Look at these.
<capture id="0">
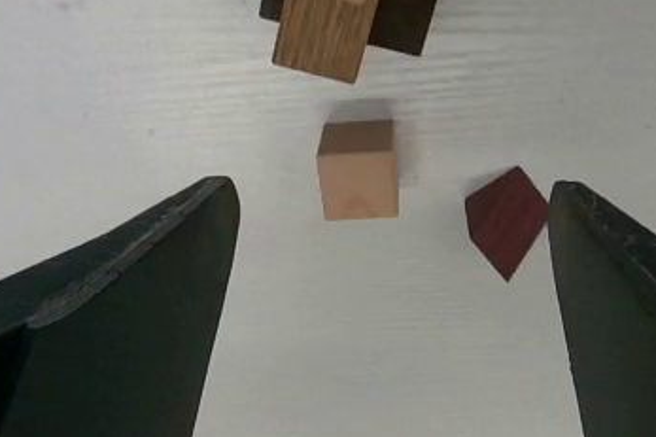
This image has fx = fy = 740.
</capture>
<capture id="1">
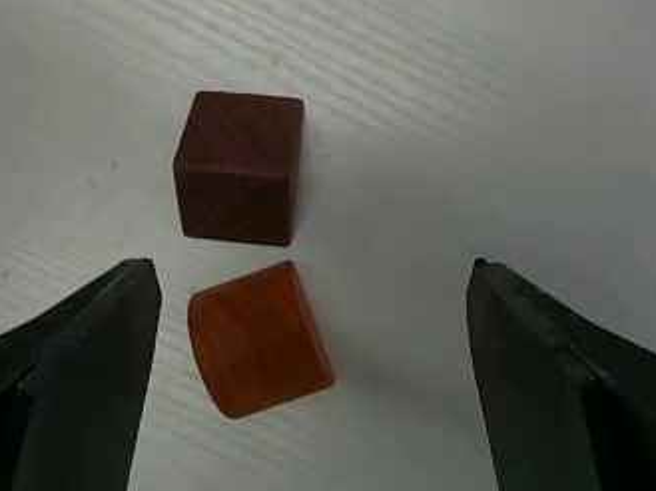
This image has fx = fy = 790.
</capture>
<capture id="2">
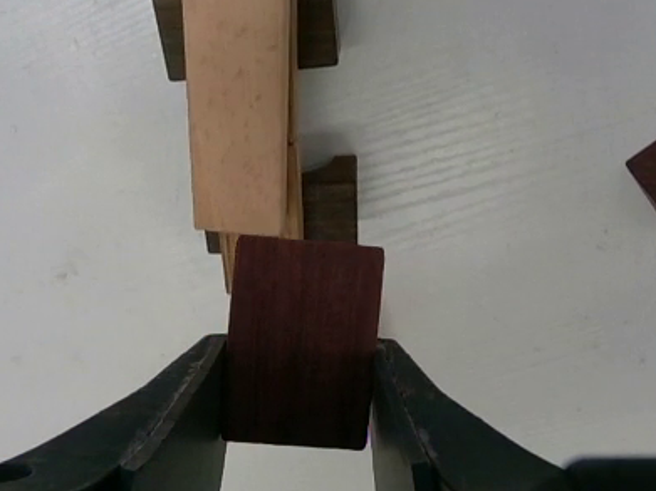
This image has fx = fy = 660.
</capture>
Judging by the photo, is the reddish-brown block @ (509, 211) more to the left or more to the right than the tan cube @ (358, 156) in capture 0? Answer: Right.
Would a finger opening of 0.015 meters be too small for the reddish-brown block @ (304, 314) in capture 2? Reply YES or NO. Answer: YES.
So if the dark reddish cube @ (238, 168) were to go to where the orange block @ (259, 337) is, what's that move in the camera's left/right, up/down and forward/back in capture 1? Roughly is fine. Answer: 0.01 meters to the right, then 0.04 meters down, then 0.01 meters forward.
